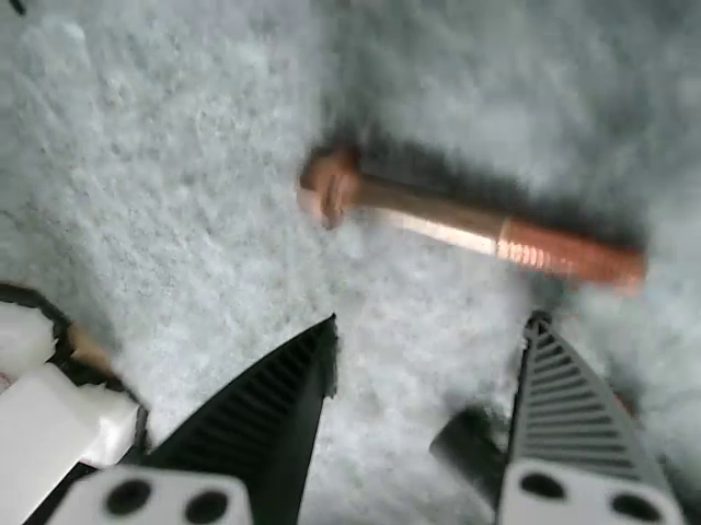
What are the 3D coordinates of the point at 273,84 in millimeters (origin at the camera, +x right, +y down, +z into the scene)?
(-18, -42, 118)

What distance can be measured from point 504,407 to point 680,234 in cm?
7.2

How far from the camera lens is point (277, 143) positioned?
12.7 centimetres

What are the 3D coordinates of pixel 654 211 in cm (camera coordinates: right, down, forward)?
(6.2, -1.1, 10.1)

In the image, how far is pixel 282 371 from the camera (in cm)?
11.0

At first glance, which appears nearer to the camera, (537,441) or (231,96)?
(537,441)

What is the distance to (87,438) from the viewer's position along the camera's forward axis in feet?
0.701

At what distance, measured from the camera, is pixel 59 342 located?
0.228 metres

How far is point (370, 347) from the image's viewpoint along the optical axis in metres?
0.157

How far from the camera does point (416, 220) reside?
0.119 metres

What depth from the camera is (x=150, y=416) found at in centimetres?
24.4

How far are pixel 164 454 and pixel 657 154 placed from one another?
106 mm

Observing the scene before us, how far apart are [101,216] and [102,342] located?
0.250 ft

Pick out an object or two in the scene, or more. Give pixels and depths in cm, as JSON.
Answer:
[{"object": "copper bolt", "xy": [472, 225], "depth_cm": 11.4}]

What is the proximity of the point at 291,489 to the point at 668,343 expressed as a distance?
9.2cm

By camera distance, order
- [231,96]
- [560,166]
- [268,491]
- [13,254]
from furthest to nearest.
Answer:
[13,254]
[231,96]
[560,166]
[268,491]

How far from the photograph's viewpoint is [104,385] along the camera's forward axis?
0.238 metres

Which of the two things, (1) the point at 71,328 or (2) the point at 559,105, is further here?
(1) the point at 71,328
